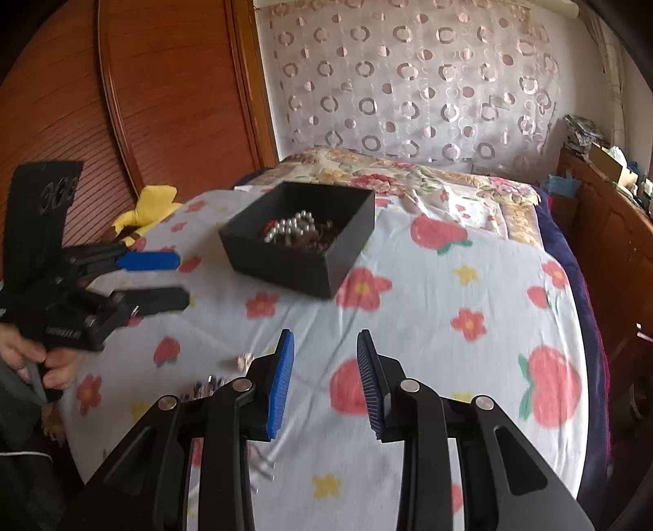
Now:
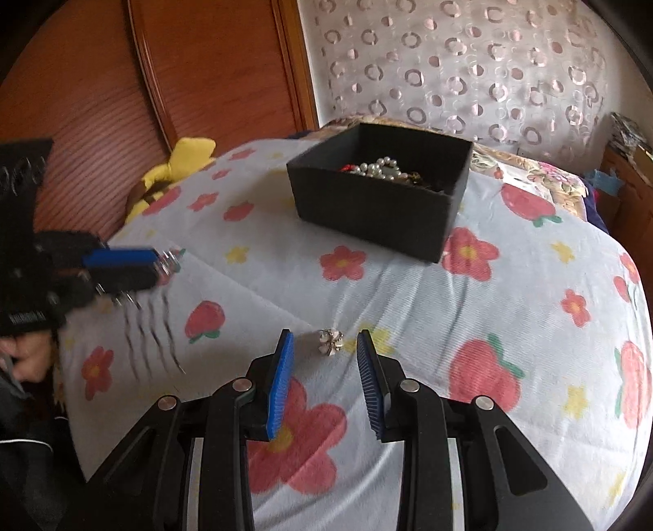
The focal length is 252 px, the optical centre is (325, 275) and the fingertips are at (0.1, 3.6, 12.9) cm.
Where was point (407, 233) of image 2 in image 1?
[303, 281]
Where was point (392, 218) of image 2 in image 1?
[291, 269]
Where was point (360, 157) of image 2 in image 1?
[283, 212]
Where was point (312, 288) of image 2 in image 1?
[239, 325]
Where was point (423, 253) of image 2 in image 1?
[320, 294]
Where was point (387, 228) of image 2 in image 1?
[290, 277]
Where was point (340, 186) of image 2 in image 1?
[255, 250]
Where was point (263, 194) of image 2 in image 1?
[208, 249]
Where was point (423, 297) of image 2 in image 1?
[316, 328]
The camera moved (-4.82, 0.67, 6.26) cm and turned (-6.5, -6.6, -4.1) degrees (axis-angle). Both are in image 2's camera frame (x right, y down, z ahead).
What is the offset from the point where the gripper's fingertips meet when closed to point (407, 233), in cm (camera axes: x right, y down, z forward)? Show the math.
Match in image 1: (303, 281)
Lens distortion: small
With the camera's turn undone = (303, 281) rotated by (6.5, 6.6, 4.1) degrees = (333, 252)
Disparity in x = 333 - 407 = -74 px
Pixels from centre = 333 - 325 = 8 px
Depth = (focal length · move right - pixels from centre · move ahead) / disparity = (252 · (-4.82) - 8 · 6.26) / (-74) = (-1214.64 - 50.08) / (-74) = -1264.72 / (-74) = 17.1 cm
Right of the camera ≈ 5.8 cm
Down from the camera ≈ -3.0 cm
Offset = (right, down, depth) - fingertips = (5.8, -3.0, 17.1) - (0.1, 3.6, 12.9) = (5.7, -6.6, 4.2) cm
Between the fingers? no
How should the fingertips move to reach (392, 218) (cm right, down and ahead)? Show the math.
Match in image 1: (291, 269)
Lens distortion: small
With the camera's turn undone = (291, 269) rotated by (6.5, 6.6, 4.1) degrees = (322, 239)
Disparity in x = 322 - 392 = -70 px
Pixels from centre = 322 - 325 = -3 px
Depth = (focal length · move right - pixels from centre · move ahead) / disparity = (252 · (-4.82) - (-3) · 6.26) / (-70) = (-1214.64 - (-18.78)) / (-70) = -1195.86 / (-70) = 17.1 cm
Right of the camera ≈ 4.7 cm
Down from the camera ≈ -4.0 cm
Offset = (right, down, depth) - fingertips = (4.7, -4.0, 17.1) - (0.1, 3.6, 12.9) = (4.6, -7.6, 4.2) cm
Between the fingers? no
